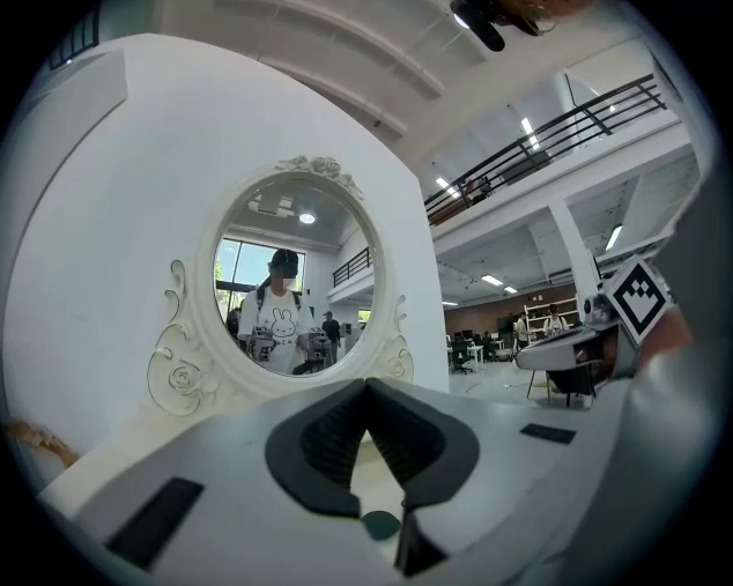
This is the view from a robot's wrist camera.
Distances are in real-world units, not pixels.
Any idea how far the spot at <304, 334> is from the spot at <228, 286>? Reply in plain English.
Roughly 210 millimetres.
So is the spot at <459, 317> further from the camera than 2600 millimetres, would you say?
yes
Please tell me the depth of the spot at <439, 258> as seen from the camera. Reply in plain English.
3195 millimetres from the camera.
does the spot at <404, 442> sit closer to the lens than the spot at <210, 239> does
yes
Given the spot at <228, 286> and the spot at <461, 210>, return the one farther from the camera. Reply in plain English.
the spot at <461, 210>
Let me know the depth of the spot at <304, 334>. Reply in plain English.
410 millimetres.
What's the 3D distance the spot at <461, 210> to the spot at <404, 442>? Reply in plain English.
It's about 3481 millimetres.
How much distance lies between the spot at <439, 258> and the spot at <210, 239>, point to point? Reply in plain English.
My estimate is 3443 millimetres.
